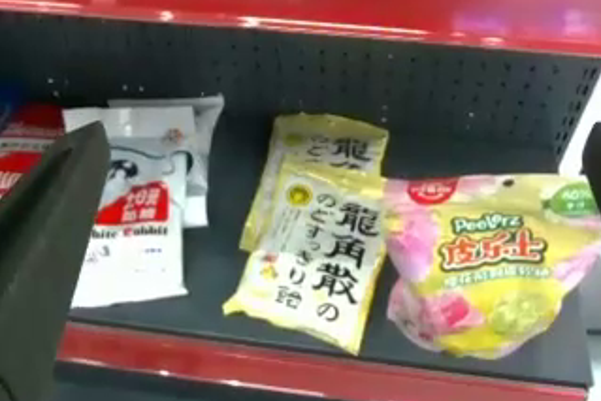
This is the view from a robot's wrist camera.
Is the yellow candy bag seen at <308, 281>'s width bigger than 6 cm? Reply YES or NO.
YES.

